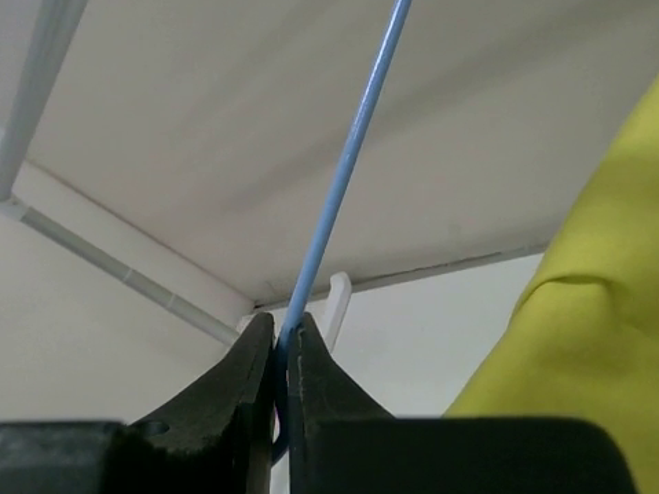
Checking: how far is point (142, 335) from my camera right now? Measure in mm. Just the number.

1031

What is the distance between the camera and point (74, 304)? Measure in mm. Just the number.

972

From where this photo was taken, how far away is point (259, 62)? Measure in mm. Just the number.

577

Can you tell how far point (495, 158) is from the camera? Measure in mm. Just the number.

563

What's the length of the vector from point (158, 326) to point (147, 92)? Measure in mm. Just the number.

517

